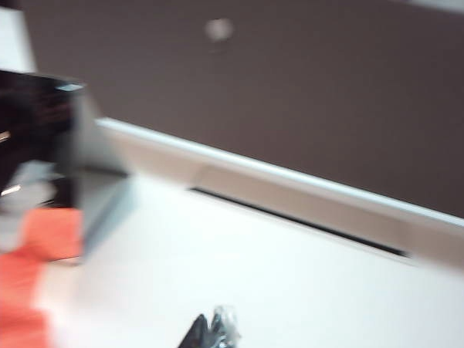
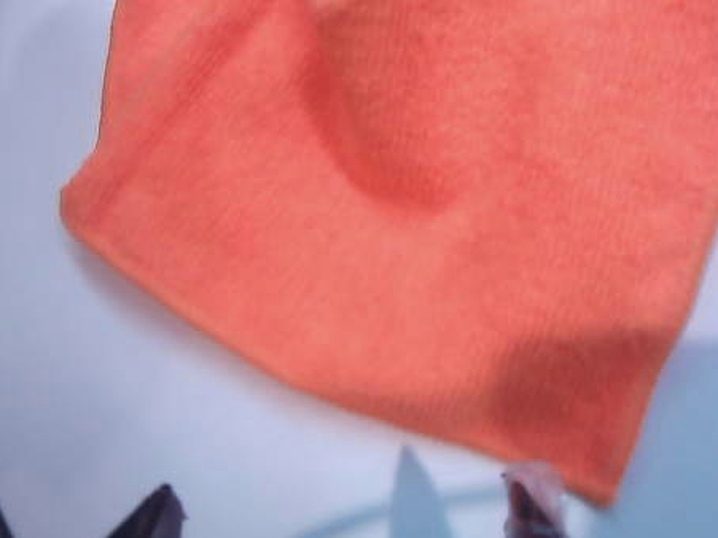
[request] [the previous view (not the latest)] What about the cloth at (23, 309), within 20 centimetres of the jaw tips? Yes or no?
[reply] no
